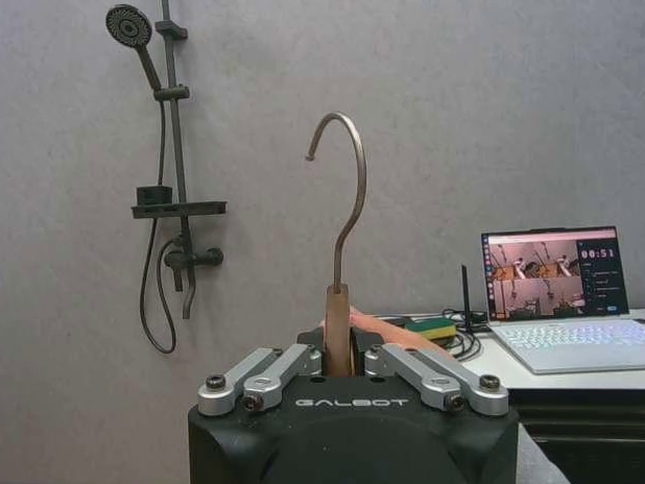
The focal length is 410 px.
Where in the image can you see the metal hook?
(360, 182)

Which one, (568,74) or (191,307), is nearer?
(568,74)

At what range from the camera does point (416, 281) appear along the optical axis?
1.27 metres

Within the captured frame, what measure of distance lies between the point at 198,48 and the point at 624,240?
1399mm

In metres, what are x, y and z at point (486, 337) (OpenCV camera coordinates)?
(0.399, 0.233, 0.994)

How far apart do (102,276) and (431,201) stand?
1140 millimetres

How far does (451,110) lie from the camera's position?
3.942 ft

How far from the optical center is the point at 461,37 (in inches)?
46.28

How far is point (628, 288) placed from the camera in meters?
1.19

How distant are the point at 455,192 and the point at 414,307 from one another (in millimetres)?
372

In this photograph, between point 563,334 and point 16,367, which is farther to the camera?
point 16,367

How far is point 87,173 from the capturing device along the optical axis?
4.543 ft

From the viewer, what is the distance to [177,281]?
124.6 centimetres

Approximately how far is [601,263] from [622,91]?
49.8 cm

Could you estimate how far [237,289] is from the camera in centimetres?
135.5

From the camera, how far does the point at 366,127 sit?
4.042ft

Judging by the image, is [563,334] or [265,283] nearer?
[563,334]

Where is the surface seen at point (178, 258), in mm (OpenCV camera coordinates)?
(-454, 51, 1288)

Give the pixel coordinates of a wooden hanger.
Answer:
(337, 324)
